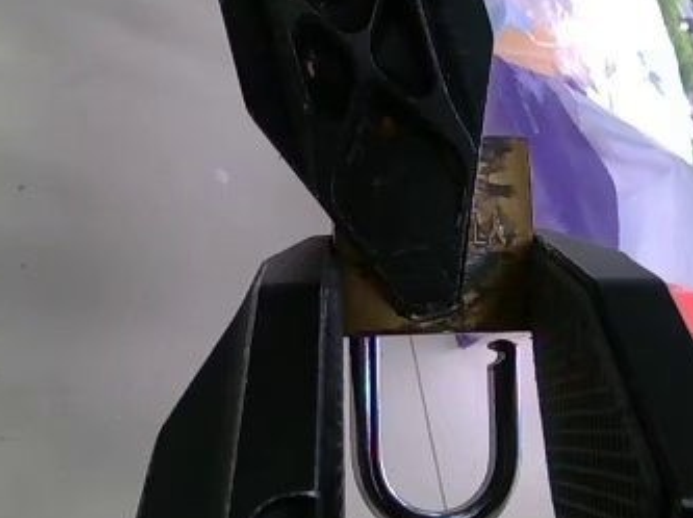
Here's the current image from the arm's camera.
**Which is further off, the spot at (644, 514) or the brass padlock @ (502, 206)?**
Farther: the brass padlock @ (502, 206)

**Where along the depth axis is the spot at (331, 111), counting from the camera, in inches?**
It's roughly 3.6 in from the lens.

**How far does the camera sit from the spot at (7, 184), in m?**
Looks like 0.195 m.

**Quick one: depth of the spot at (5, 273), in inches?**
It's about 7.3 in away.

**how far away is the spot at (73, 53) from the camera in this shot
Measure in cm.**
Maybe 22.6 cm.

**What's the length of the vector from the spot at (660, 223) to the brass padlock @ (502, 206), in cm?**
About 28.0 cm, straight-line.

